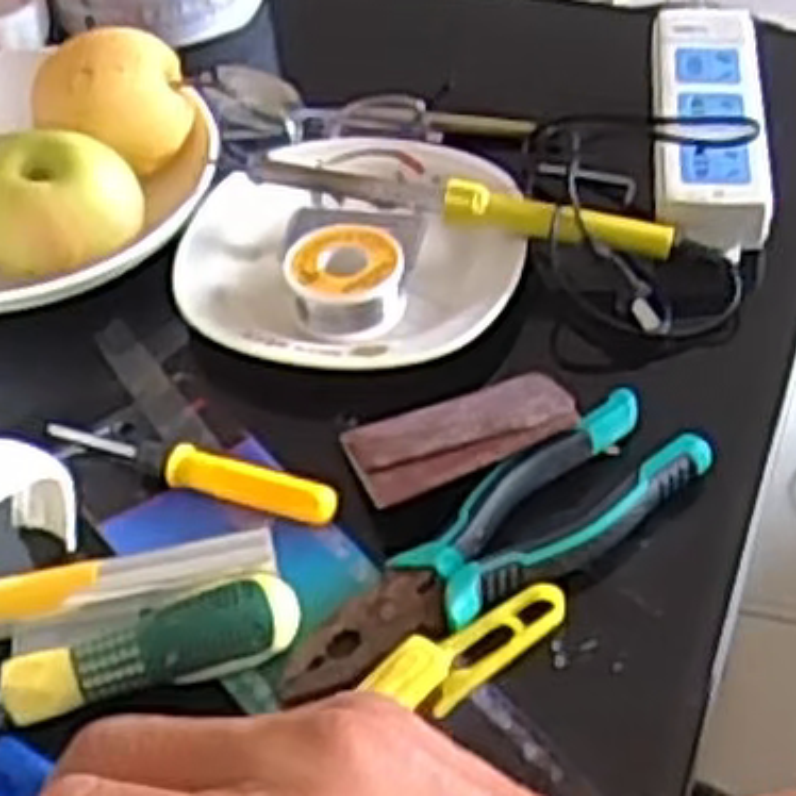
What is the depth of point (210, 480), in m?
0.626
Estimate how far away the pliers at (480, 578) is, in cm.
59.8
